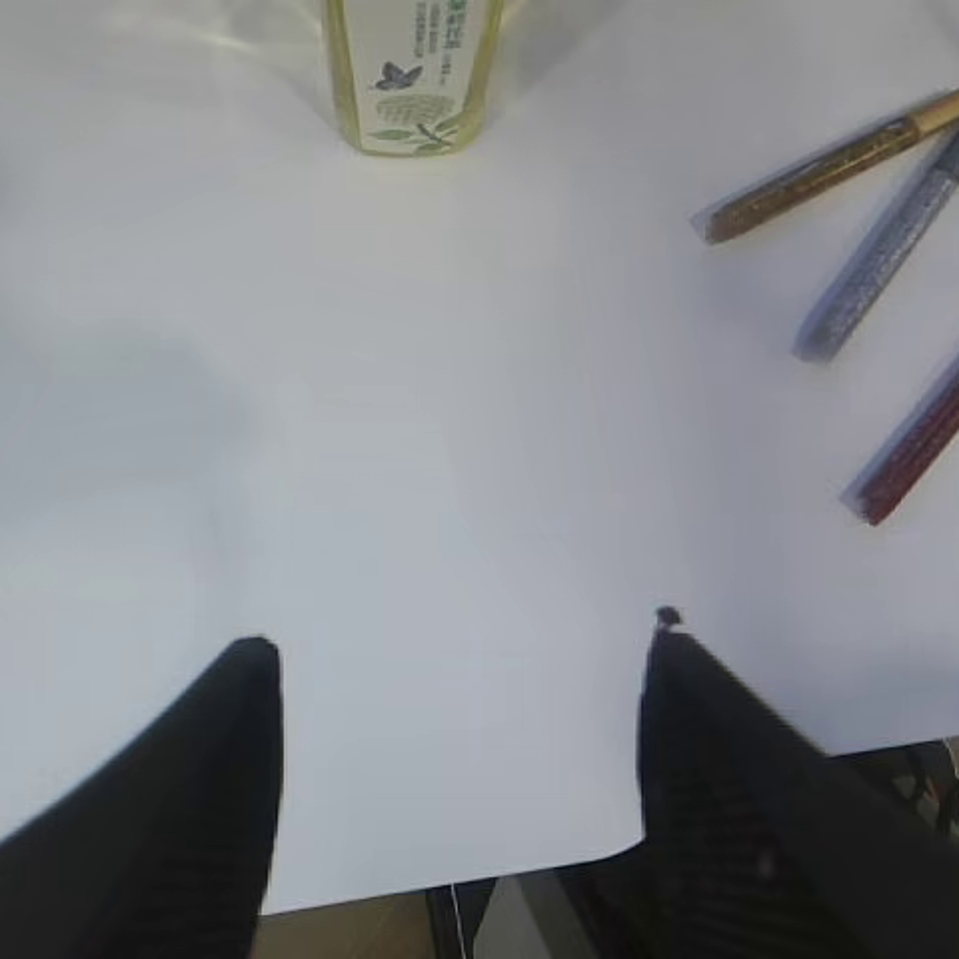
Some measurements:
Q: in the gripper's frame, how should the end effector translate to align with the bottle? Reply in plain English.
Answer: Needs 0.6 inches to the left and 3.0 inches up to point at the bottle.
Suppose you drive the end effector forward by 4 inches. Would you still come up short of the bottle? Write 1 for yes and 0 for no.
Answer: 1
